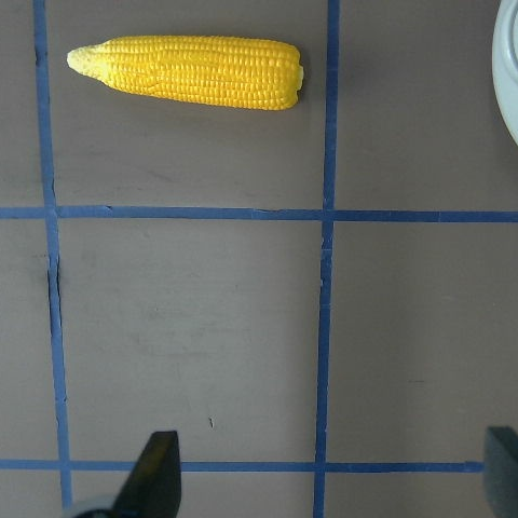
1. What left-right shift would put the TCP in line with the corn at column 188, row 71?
8.8 cm to the left.
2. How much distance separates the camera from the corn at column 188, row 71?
37.3 cm.
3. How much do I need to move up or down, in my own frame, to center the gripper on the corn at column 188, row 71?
17.6 cm up.
